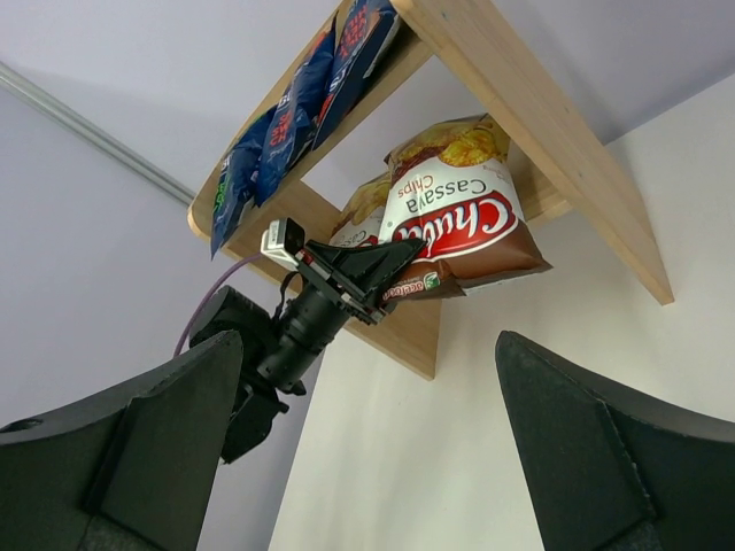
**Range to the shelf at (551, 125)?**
18.1 inches

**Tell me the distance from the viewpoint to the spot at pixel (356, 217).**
25.3 inches

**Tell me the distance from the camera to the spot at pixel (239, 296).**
17.0 inches

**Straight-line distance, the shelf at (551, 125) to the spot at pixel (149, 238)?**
34.2 inches

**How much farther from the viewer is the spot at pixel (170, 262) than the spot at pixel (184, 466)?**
35.6 inches

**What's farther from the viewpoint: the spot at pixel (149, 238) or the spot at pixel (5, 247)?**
The spot at pixel (149, 238)

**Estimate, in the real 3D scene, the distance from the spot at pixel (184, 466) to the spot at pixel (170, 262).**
39.2 inches

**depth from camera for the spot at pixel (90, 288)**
34.7 inches

